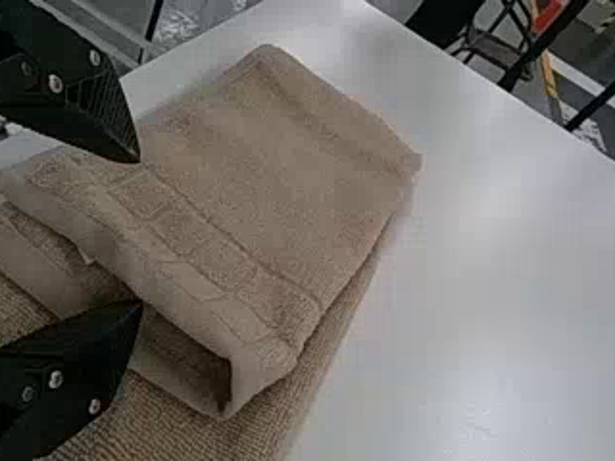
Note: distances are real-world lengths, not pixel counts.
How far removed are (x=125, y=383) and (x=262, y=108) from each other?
22.2cm

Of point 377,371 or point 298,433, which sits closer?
point 298,433

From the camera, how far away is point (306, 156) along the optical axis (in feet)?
1.018

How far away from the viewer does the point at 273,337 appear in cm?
20.6

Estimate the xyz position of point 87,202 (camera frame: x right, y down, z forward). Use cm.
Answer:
(-11.0, -1.4, 20.3)

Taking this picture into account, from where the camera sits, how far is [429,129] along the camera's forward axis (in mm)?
458

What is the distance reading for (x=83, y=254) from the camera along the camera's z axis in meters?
0.197

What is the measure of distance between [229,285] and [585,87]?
17.398 ft

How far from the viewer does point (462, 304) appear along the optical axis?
309 millimetres

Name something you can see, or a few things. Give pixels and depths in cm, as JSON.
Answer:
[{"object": "towel", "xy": [264, 181], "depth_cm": 27.9}]

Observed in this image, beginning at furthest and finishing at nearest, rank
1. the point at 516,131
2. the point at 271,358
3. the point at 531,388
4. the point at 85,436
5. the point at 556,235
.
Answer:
the point at 516,131 → the point at 556,235 → the point at 531,388 → the point at 271,358 → the point at 85,436

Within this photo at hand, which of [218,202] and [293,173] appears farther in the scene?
[293,173]

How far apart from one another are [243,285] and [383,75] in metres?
0.366

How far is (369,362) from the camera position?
0.245 m

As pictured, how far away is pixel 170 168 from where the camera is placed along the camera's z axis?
255mm

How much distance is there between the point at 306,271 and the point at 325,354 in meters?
0.048

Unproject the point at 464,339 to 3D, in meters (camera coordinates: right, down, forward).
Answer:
(0.107, 0.075, 0.289)

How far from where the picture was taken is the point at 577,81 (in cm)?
438.7
